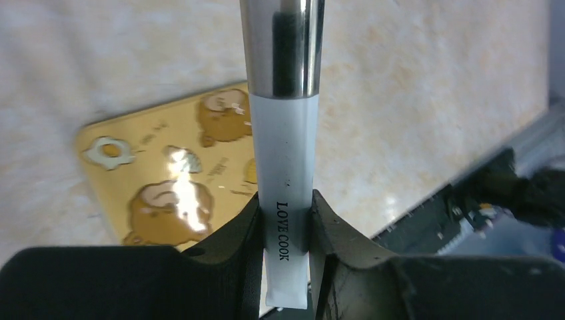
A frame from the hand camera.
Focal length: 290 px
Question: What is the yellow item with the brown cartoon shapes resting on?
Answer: It is resting on the pale, mottled surface.

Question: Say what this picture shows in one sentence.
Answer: A black gripper holds a utensil with a white and silver handle marked "LOVE COOK" above a pale mottled surface.

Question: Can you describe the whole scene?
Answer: A black two-fingered gripper is holding a white and shiny metal handle with lettering on it, seen from above. Behind it, out of focus, a flat yellow item with brown cartoon shapes lies on a pale mottled surface. Past the edge of that surface, at the right, there are dark and bluish blurred shapes.

Question: Say the depth of the utensil seen at (288, 153). I need it in mm. Leave out the unit.
Answer: 96

